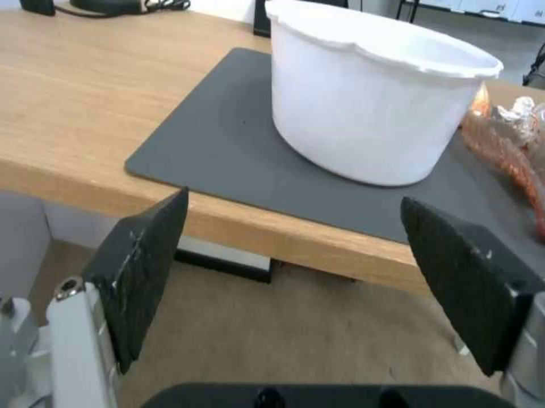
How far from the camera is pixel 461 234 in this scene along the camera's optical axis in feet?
0.296

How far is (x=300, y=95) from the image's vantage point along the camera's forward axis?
9.95 inches

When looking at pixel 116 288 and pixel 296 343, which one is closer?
pixel 116 288

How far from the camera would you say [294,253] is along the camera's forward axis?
228mm

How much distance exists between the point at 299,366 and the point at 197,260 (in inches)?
21.53

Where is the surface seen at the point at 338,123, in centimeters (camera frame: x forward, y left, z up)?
(24.8, -6.0, 5.5)

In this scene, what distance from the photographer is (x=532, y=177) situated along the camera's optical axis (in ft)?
0.873

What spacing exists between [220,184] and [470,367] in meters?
1.277

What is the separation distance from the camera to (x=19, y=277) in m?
0.977

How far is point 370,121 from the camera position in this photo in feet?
0.780

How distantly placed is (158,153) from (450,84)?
10.14 inches

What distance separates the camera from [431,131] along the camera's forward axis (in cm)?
24.2

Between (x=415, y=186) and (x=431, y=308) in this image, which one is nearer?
(x=415, y=186)

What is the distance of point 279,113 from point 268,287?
993mm

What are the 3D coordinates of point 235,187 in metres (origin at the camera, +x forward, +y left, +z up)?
(0.248, 0.032, 0.012)

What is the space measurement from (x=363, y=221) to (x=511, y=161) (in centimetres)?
19.9

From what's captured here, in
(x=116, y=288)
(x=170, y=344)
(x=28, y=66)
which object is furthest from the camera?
(x=170, y=344)

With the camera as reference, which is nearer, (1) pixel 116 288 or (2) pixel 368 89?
(1) pixel 116 288

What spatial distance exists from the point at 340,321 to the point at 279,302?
264mm

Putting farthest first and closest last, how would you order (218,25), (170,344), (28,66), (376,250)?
(170,344) > (218,25) > (28,66) > (376,250)

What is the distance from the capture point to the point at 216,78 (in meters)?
0.424

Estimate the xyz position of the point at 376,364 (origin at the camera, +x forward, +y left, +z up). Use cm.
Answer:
(104.6, -39.7, -45.2)

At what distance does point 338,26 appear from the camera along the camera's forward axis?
388 millimetres
